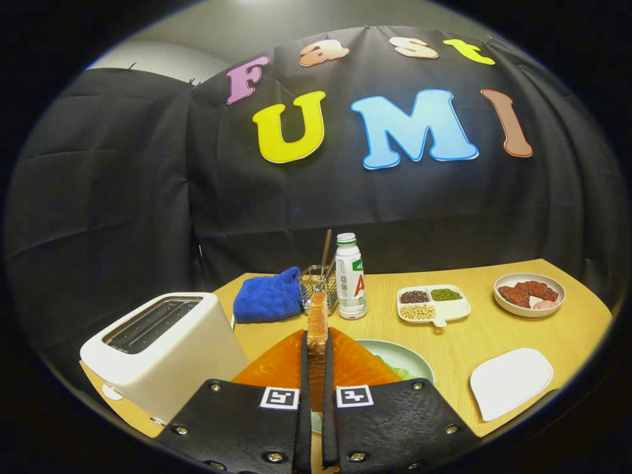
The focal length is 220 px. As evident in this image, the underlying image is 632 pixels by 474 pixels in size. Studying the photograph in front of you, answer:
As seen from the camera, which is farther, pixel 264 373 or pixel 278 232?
pixel 278 232

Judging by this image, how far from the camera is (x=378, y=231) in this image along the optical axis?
2.066 ft

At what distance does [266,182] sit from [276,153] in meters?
0.129

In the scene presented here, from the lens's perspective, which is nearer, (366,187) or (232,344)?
(232,344)

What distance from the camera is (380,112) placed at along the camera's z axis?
555 millimetres

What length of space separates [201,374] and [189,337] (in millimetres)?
50

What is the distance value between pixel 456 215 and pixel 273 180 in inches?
24.47

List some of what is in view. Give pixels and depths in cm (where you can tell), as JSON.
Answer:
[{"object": "plate", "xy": [415, 359], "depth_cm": 23.3}, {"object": "blue cloth", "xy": [268, 296], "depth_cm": 44.8}, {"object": "tray", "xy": [510, 382]}, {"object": "bottle", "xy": [350, 276], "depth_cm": 41.1}, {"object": "toaster", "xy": [164, 352], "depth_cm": 12.1}, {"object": "light wood counter", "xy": [477, 336], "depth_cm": 26.4}]

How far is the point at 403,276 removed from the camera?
0.608 metres

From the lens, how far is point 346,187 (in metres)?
0.647

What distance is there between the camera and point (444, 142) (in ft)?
1.619

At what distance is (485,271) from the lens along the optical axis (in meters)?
0.496

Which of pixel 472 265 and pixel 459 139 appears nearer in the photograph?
pixel 459 139

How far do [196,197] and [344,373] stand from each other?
1.047 m

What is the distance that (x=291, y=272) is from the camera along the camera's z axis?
537 millimetres

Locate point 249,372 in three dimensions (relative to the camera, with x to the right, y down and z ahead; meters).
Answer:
(-0.032, 0.073, 0.079)

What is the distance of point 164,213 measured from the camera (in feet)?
2.622

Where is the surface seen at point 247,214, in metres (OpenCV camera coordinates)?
(-0.264, -0.102, 0.804)
